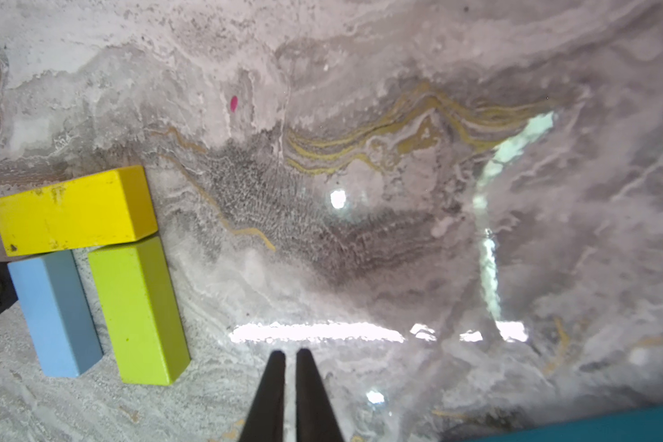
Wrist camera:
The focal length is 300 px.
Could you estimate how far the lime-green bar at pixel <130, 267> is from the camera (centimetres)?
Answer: Close to 12.7 cm.
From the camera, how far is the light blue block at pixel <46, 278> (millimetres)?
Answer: Roughly 147 mm from the viewpoint.
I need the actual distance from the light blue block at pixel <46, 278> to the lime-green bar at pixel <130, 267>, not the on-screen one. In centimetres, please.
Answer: My estimate is 5.6 cm.
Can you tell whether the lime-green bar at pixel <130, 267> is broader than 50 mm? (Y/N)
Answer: N
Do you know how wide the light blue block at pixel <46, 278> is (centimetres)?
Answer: It measures about 3.2 cm.
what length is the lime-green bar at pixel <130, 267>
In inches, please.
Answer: My estimate is 2.4 in.
